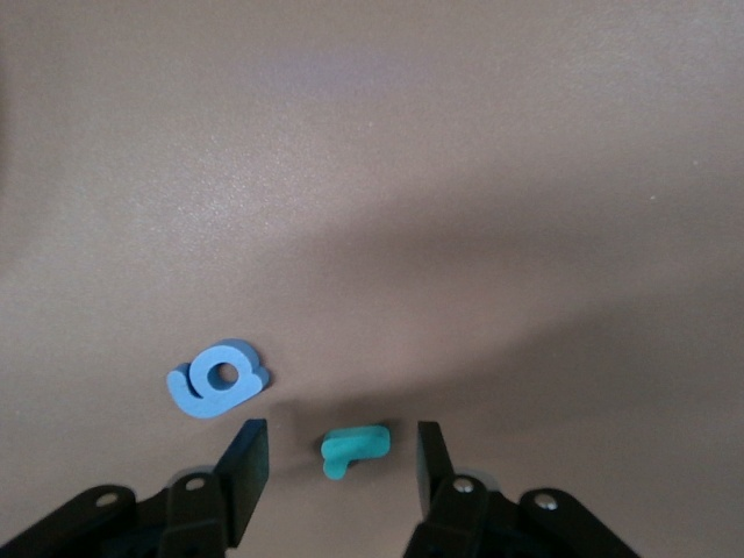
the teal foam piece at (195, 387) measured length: 3.5 cm.
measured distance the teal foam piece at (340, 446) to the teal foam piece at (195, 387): 5.7 cm.
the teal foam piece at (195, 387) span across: 2.3 cm.
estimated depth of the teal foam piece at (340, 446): 16.7 cm.
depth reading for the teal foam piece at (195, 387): 16.5 cm.
